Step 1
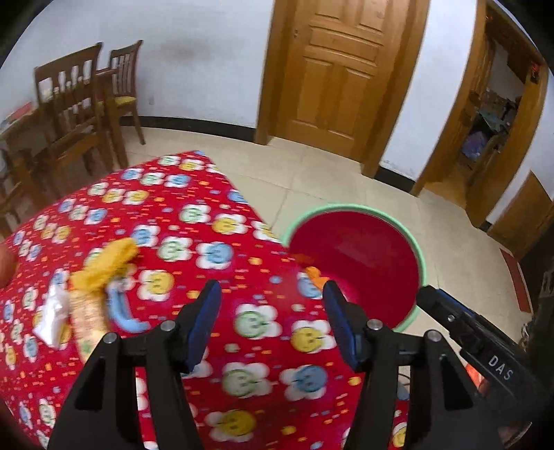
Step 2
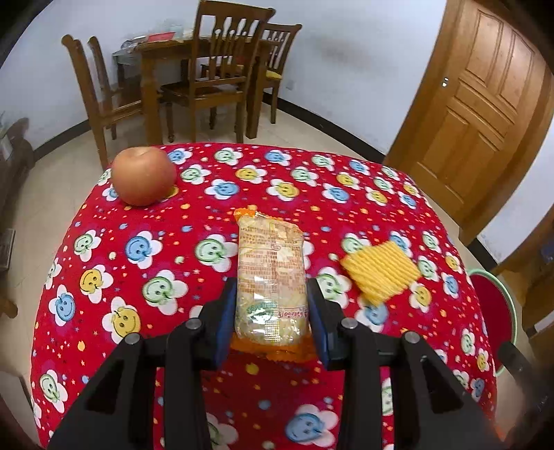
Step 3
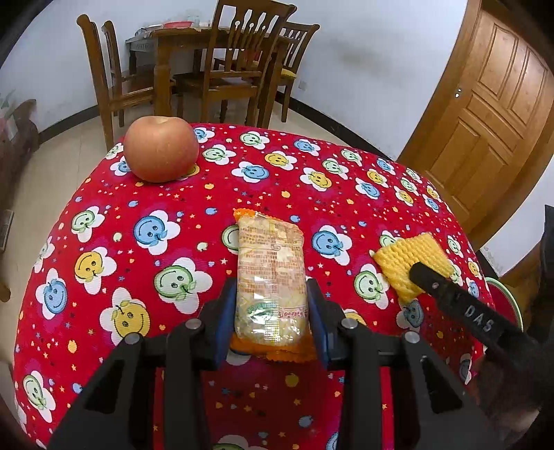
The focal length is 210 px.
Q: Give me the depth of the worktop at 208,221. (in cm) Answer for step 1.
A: Around 25.8 cm
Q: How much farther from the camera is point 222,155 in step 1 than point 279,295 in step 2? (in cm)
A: 133.7 cm
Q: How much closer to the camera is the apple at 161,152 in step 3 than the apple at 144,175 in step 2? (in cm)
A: 2.5 cm
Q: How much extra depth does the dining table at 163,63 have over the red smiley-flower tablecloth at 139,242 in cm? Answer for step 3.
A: Around 48.7 cm
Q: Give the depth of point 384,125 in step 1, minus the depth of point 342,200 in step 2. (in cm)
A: 93.5 cm
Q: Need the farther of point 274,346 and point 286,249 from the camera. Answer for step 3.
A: Point 286,249
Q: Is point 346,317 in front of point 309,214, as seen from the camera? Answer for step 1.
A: Yes
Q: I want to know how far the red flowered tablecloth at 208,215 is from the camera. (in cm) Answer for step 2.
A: Around 21.3 cm
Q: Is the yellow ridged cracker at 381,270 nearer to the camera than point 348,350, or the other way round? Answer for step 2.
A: Point 348,350
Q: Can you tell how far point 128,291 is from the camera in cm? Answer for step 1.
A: Around 17.8 cm
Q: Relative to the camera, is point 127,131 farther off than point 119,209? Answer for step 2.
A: Yes
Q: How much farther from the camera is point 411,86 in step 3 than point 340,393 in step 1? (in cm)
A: 87.7 cm
